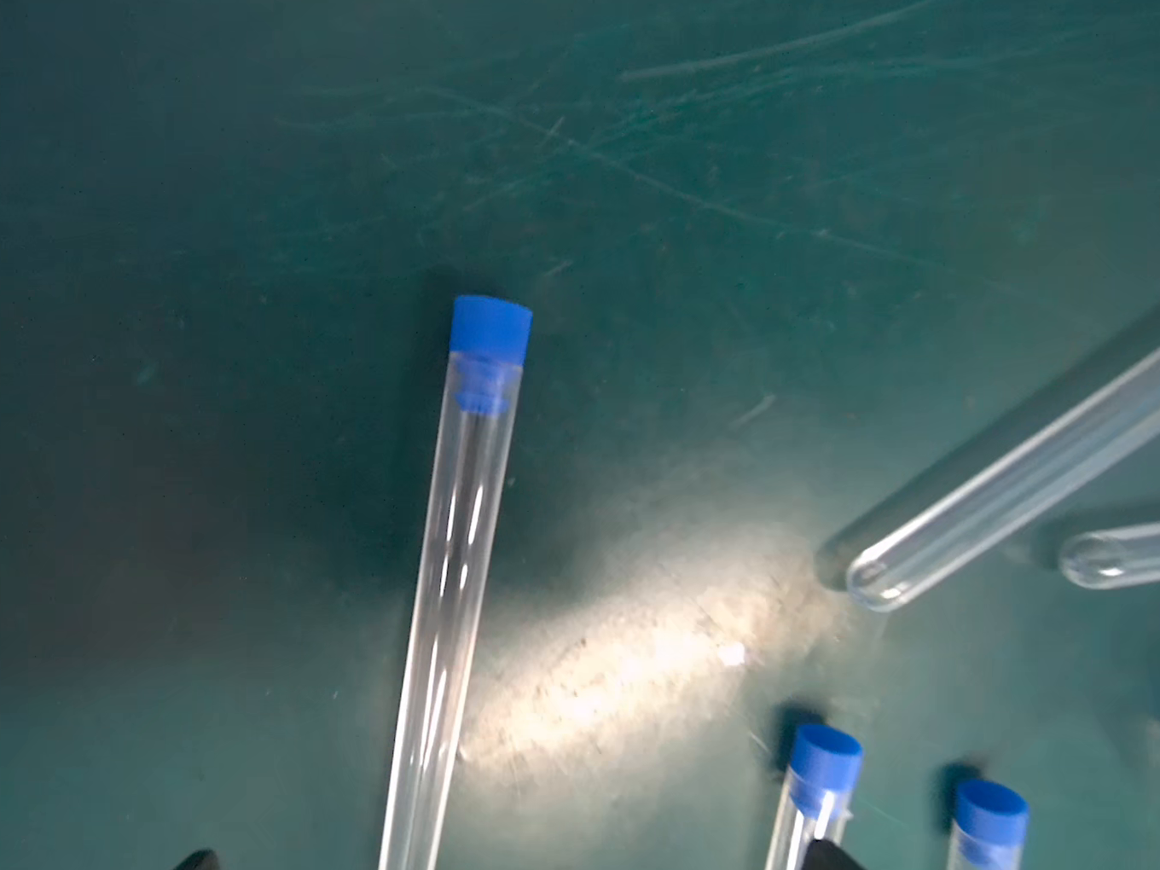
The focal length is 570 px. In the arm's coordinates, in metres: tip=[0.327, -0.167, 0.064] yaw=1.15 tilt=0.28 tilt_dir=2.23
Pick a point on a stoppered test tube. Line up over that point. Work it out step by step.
Stoppered test tube: at (1142, 557)
Going straight down, the gripper lands at: (486, 684)
Gap right in the image ≈ 0.184 m
Gap up in the image ≈ 0.023 m
Image right, in the arm's axes = (cos(yaw), sin(yaw)) = (cos(1.15), sin(1.15)) = (0.408, 0.913)
Image up, in the arm's axes = (-sin(yaw), cos(yaw)) = (-0.913, 0.408)
Move = gap right × image right + gap up × image up = 0.184 × (0.408, 0.913) + 0.023 × (-0.913, 0.408) = (0.054, 0.177) m
Target = tip + move = (0.327, -0.167) + (0.054, 0.177) = (0.381, 0.010) m
Length of the move = √(0.054² + 0.177²) = 0.185 m
Lined up already (within 0.02 m)? 0.185 ≥ 0.02, so no
